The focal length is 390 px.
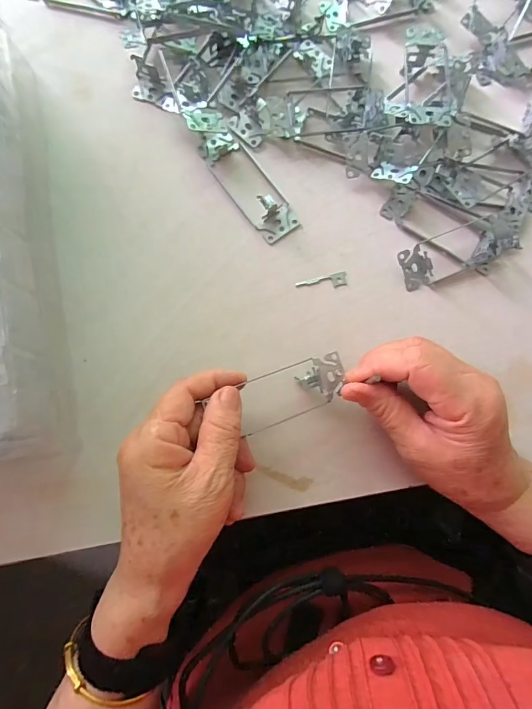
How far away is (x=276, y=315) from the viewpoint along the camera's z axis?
1.033 ft

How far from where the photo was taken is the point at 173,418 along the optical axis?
9.29 inches

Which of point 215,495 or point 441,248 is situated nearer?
point 215,495

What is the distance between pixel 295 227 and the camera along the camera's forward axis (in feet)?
1.07

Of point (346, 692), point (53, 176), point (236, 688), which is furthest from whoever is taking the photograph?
point (53, 176)

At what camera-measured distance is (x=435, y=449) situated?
9.63 inches

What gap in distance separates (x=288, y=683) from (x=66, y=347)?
264 mm

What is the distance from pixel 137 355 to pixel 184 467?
0.379 ft

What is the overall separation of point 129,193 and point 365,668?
0.37 m

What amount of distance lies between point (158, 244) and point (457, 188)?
253mm

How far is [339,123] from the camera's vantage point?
13.14 inches

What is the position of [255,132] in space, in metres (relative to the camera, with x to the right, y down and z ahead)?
(-0.009, -0.192, 0.335)

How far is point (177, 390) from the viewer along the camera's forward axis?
0.813ft

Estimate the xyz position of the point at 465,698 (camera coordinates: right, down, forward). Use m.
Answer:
(0.094, 0.163, 0.183)

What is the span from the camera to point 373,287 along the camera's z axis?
32.6 cm

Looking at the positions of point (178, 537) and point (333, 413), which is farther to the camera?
point (333, 413)

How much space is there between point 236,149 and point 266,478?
27.5 cm

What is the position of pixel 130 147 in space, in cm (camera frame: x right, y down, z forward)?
(-11.7, -17.9, 33.6)

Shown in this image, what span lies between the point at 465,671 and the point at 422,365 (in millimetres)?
158

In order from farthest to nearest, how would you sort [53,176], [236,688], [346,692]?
1. [53,176]
2. [236,688]
3. [346,692]

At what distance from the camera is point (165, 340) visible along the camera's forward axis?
0.31 m

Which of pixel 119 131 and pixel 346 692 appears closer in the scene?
pixel 346 692

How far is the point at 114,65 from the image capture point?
13.55 inches
